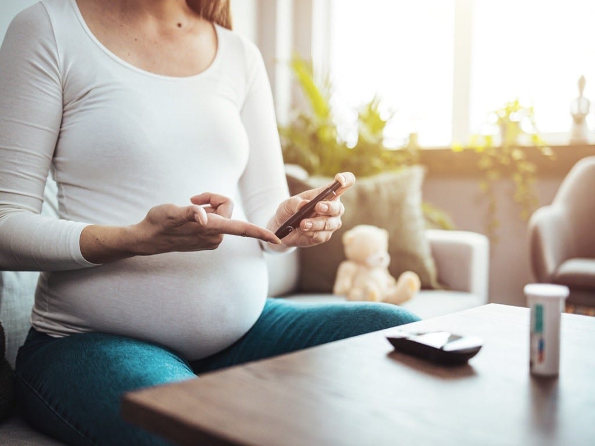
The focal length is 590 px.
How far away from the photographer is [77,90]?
0.96 metres

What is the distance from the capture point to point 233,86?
45.8 inches

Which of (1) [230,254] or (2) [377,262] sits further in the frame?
(2) [377,262]

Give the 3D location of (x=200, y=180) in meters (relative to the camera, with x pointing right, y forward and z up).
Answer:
(-0.16, 1.01, 0.07)

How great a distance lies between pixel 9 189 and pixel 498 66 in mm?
2924

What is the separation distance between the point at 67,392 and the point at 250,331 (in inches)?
14.1

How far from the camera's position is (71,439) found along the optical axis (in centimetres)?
77

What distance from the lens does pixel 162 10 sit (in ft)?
3.68

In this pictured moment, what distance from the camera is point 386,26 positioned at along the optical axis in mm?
3557

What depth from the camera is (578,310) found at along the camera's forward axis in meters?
2.45

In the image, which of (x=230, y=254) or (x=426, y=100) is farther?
(x=426, y=100)

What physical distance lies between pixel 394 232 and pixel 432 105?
1.52m

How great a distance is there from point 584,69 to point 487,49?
530 mm

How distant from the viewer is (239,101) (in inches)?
46.7

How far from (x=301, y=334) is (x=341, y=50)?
2.97 m

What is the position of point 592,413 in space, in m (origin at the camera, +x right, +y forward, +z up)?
(0.26, 0.52, -0.17)

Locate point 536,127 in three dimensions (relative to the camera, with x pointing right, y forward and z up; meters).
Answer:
(1.20, 2.99, 0.48)

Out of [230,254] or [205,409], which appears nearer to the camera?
[205,409]

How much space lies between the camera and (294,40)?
356 centimetres

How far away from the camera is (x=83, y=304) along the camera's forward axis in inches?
35.3

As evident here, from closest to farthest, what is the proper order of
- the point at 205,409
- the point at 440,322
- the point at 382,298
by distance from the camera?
the point at 205,409, the point at 440,322, the point at 382,298

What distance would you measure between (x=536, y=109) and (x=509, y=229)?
2.09 ft

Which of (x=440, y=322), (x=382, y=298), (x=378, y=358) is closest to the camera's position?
(x=378, y=358)
